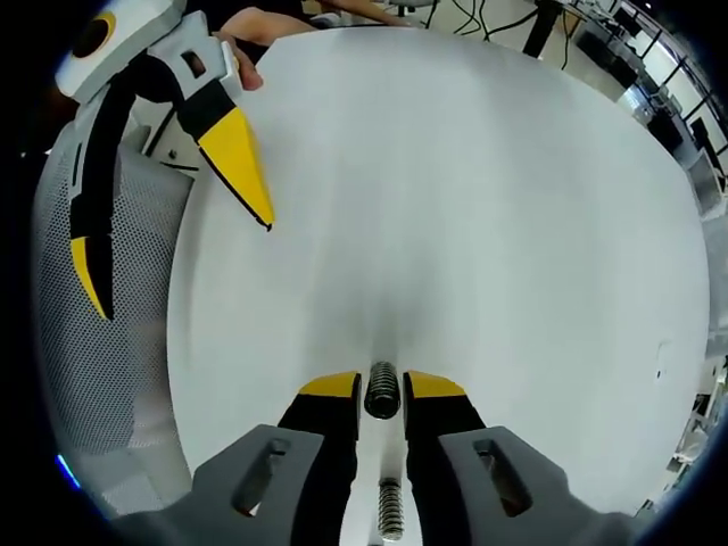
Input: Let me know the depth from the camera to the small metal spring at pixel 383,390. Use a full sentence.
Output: The small metal spring at pixel 383,390 sits 98 millimeters from the camera.
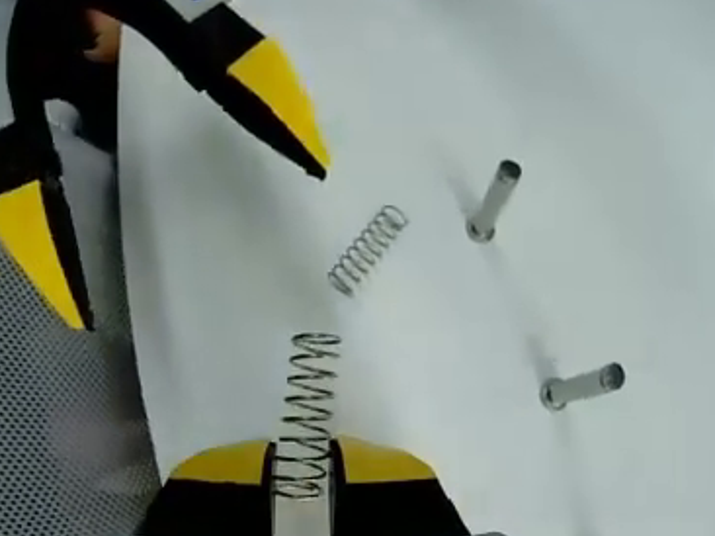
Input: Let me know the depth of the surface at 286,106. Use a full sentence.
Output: The surface at 286,106 sits 126 millimeters from the camera.
